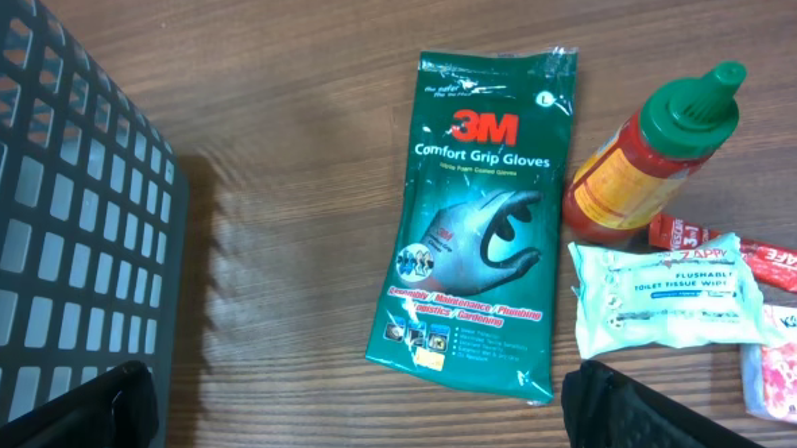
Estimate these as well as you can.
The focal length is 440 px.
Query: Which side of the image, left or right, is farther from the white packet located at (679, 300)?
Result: left
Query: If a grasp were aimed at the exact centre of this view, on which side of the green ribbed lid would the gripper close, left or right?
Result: left
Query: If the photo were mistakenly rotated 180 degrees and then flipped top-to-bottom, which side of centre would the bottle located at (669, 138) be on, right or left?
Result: left
